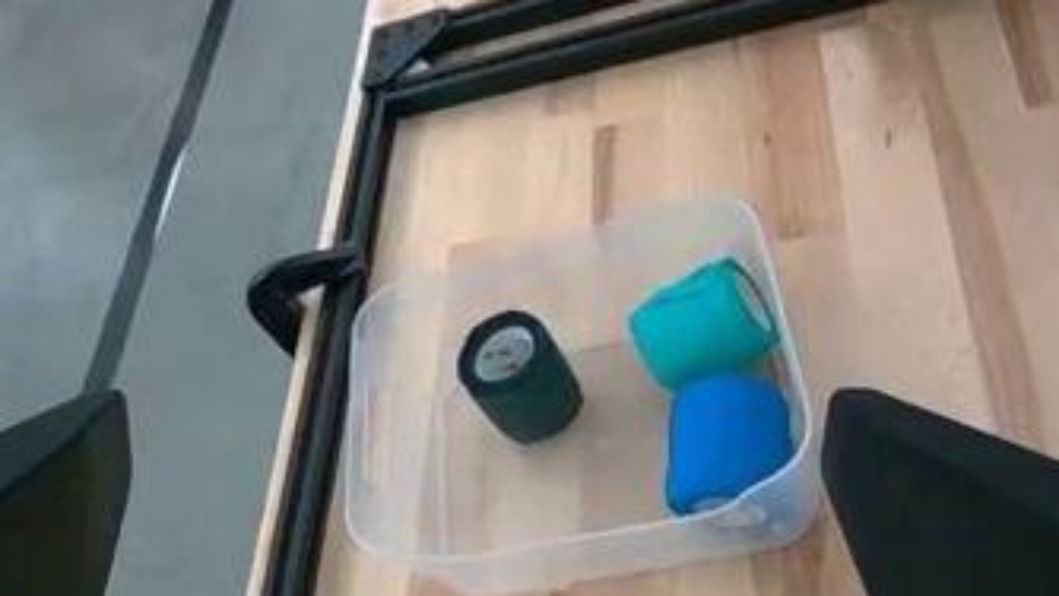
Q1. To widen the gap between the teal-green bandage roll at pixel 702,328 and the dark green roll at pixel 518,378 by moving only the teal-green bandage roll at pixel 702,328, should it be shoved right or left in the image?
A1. Right

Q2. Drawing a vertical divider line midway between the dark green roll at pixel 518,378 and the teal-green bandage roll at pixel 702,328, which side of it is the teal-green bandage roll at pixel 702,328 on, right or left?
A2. Right

